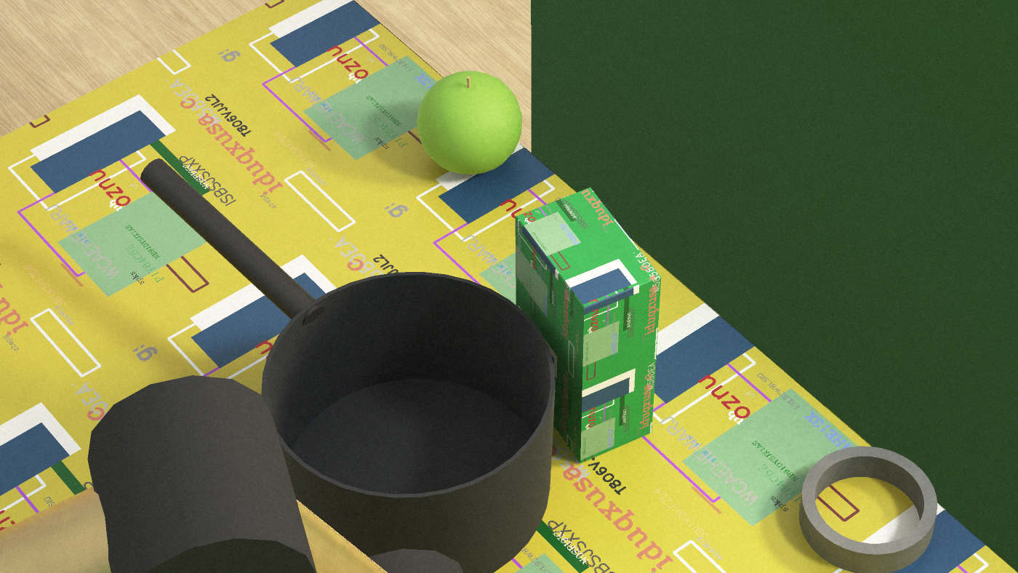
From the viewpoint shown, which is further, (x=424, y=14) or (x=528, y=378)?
(x=424, y=14)

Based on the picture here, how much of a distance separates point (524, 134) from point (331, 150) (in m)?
1.36

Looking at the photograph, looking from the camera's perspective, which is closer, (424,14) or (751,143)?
(751,143)

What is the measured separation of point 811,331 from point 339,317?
64.5 centimetres

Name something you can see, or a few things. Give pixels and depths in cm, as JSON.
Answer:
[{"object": "pot", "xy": [401, 401], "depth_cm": 168.8}]

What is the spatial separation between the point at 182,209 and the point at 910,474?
55.1 cm

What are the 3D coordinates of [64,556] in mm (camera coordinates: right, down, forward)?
(-234, 142, 1207)

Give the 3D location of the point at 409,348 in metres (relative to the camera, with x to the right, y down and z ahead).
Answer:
(-0.073, 0.046, 1.679)

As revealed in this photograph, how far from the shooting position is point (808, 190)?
2023 millimetres

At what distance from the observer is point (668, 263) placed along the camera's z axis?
229.1 cm

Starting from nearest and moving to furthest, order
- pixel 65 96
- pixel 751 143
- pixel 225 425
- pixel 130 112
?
pixel 225 425, pixel 130 112, pixel 751 143, pixel 65 96

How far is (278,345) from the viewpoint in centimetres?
158.2

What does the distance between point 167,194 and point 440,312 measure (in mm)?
214

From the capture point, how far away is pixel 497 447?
1.66 metres

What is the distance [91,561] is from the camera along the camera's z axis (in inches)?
47.13

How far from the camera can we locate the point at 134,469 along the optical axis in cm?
118.0

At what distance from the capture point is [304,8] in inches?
78.38

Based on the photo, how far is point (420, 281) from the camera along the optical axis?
5.339ft
